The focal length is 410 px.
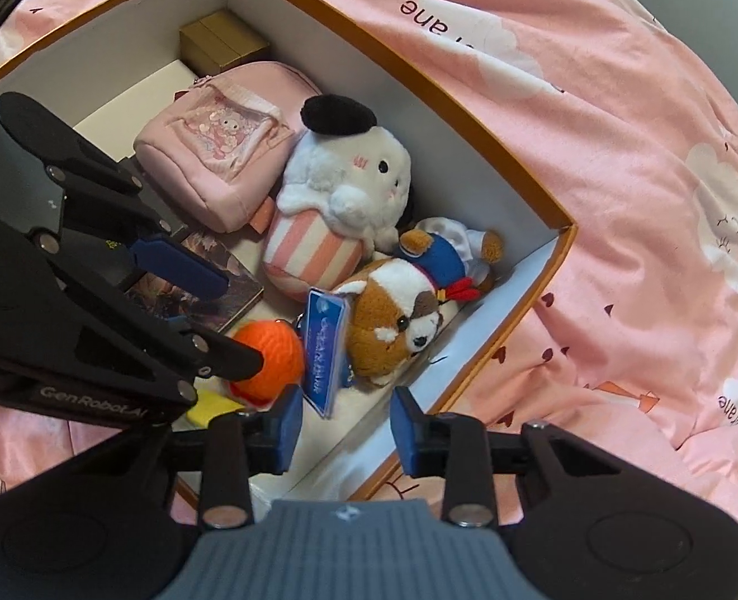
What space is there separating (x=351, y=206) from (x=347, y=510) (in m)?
0.177

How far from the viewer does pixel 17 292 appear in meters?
0.075

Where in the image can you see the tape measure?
(208, 404)

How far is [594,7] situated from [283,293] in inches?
16.88

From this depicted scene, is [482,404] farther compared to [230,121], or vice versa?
[482,404]

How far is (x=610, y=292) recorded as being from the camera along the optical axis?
307 millimetres

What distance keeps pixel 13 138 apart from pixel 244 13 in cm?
22.0

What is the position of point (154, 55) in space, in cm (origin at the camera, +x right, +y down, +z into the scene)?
(-15.8, -18.3, 24.4)

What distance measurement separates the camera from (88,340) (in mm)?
88

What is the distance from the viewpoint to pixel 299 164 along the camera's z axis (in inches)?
8.98

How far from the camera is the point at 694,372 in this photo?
34.5cm

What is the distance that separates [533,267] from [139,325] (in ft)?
0.617

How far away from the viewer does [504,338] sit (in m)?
0.169

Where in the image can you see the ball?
(270, 362)

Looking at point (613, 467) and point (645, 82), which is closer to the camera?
point (613, 467)

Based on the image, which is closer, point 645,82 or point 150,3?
point 150,3

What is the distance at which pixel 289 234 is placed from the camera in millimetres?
228

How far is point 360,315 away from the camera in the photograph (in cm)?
21.5

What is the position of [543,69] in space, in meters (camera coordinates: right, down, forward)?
(0.167, -0.216, 0.329)
